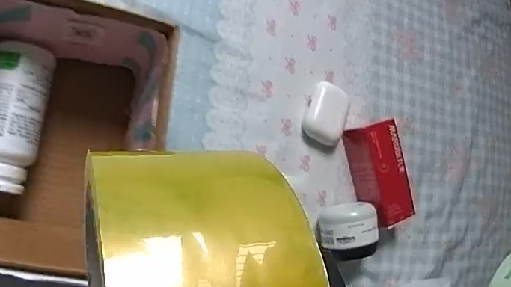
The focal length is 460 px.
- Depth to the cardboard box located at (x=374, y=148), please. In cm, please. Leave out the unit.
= 43
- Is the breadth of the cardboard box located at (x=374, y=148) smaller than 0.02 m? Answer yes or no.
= No
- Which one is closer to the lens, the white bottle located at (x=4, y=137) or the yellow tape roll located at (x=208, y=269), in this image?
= yellow tape roll
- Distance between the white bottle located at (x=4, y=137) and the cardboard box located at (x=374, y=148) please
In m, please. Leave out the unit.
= 0.32
